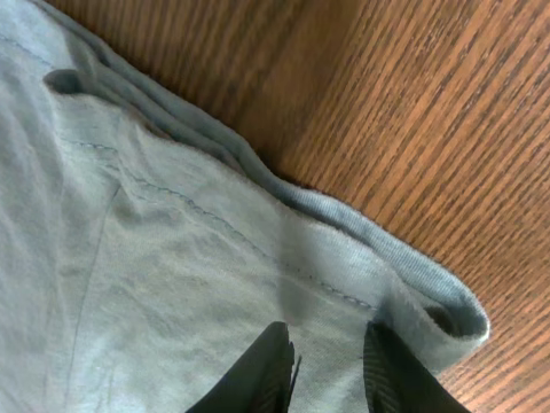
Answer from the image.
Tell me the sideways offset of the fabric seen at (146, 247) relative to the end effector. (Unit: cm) left: 5.6 centimetres
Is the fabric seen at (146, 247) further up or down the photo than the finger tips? up
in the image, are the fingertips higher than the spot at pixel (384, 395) yes
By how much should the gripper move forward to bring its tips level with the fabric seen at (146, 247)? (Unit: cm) 2.6 centimetres
